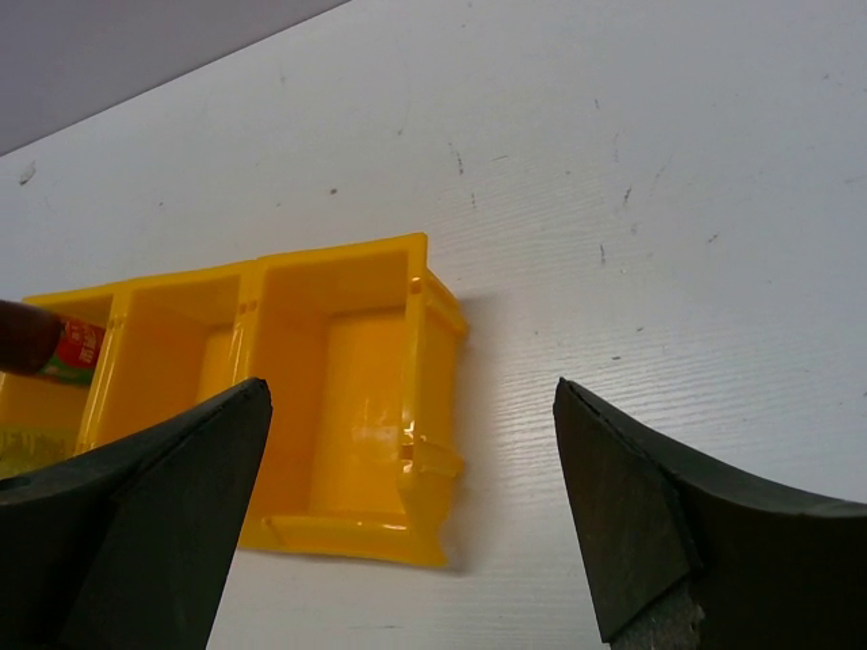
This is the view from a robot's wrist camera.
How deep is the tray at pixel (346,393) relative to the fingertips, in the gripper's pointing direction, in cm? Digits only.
12.2
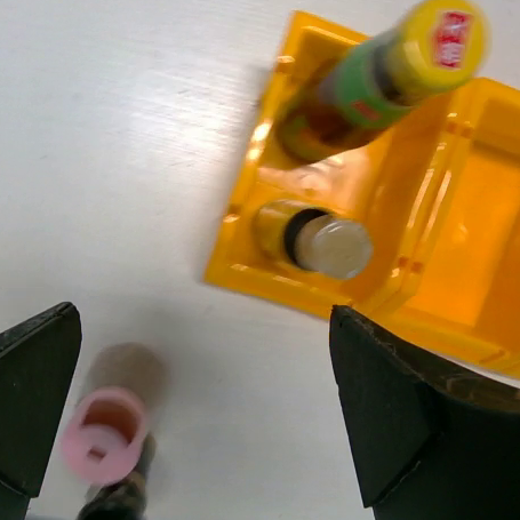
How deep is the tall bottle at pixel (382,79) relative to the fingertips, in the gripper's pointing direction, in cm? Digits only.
8.8
